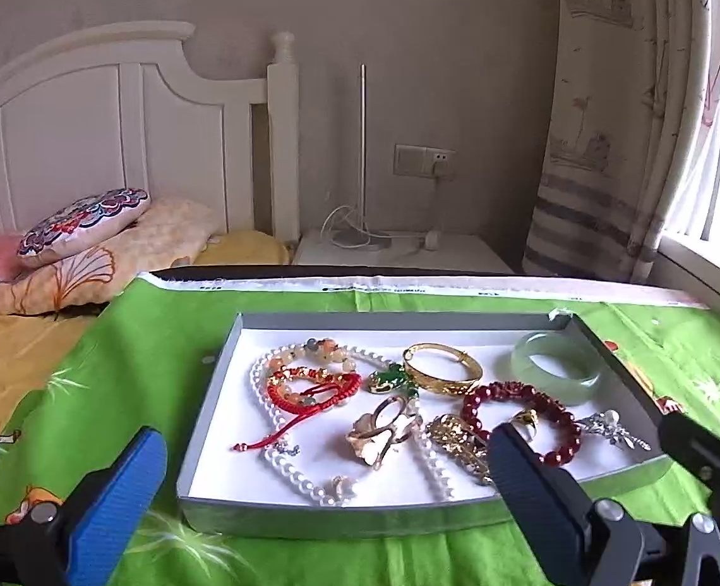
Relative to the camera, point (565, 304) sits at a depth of 40.5 cm.
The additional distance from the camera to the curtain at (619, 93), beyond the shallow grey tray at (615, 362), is 37.6 cm.
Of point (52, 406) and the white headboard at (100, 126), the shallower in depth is point (52, 406).
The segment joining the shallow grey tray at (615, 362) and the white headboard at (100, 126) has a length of 128.2 cm.
